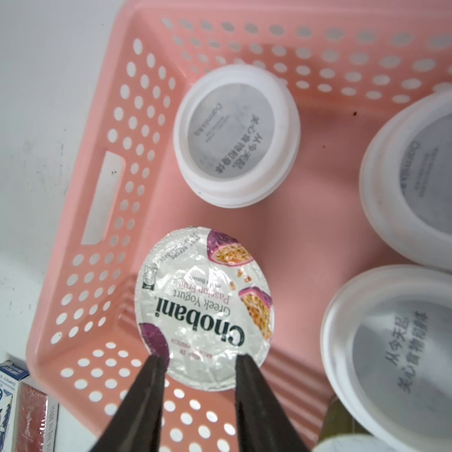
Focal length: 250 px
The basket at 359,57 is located 17.6 centimeters from the end effector's fingertips.
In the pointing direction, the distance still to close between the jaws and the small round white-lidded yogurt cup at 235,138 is 8.4 centimeters.
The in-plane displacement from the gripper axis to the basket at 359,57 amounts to 9.3 centimeters right and 10.3 centimeters up.
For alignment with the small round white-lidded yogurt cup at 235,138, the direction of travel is right.
